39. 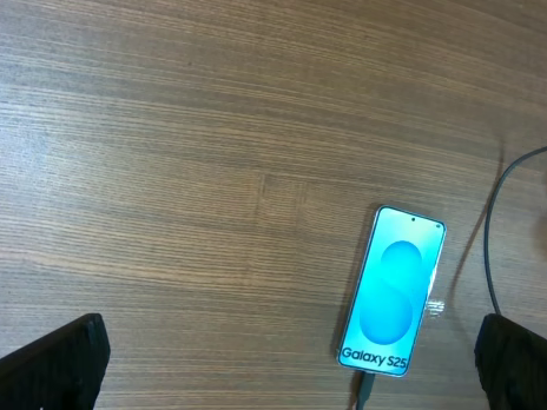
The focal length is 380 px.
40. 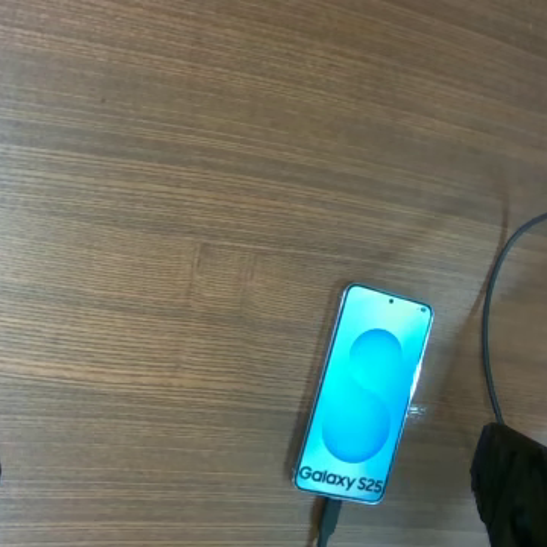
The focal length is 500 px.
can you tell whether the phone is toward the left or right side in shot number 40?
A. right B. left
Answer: A
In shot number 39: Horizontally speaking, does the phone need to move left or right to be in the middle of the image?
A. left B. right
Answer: A
